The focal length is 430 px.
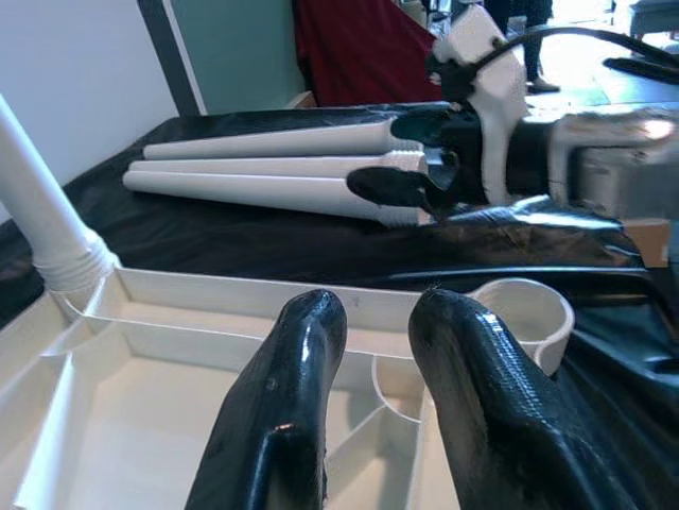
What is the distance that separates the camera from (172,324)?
0.308 m

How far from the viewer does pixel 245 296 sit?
29.0cm

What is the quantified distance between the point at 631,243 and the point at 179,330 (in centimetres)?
32.0

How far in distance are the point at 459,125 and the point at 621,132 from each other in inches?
3.46

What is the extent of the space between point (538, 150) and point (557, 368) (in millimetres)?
126

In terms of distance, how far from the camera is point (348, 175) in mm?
356

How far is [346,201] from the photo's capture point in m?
0.384

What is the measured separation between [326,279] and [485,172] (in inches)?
5.59

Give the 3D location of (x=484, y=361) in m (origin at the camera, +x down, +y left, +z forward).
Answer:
(0.017, -0.022, 0.068)

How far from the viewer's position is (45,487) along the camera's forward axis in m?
0.204

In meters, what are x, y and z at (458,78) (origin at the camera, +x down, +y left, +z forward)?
(-0.103, -0.068, 0.256)

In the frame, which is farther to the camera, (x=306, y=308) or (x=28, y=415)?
(x=28, y=415)

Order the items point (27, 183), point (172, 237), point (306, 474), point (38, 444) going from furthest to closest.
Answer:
point (172, 237)
point (27, 183)
point (38, 444)
point (306, 474)

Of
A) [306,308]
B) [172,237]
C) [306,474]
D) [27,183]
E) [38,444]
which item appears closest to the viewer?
[306,474]

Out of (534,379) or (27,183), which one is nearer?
(534,379)

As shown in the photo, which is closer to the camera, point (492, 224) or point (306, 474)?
point (306, 474)

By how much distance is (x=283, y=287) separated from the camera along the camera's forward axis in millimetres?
275

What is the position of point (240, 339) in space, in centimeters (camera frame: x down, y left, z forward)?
(4.9, 5.8, 24.6)

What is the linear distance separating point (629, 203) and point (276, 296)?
21.3cm

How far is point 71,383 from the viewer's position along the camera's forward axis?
0.246 metres

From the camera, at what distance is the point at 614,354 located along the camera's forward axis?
24.3 cm

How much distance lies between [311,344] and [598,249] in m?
0.307

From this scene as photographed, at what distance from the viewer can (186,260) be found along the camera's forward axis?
1.308 ft
